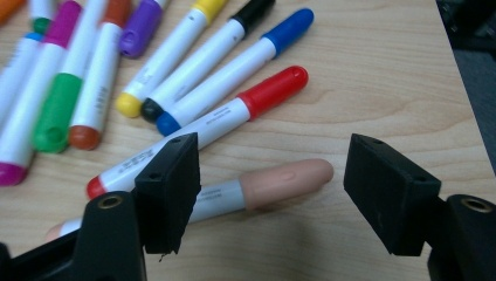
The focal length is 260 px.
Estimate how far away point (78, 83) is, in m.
0.149
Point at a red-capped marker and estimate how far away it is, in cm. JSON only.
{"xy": [255, 101], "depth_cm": 14.3}
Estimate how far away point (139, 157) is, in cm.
12.5
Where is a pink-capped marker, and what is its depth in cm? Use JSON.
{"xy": [15, 149], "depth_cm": 13.0}
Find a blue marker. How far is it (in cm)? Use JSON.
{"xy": [193, 105], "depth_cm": 14.5}
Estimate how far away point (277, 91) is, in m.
0.147
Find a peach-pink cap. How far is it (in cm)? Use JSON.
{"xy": [273, 184], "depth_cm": 12.0}
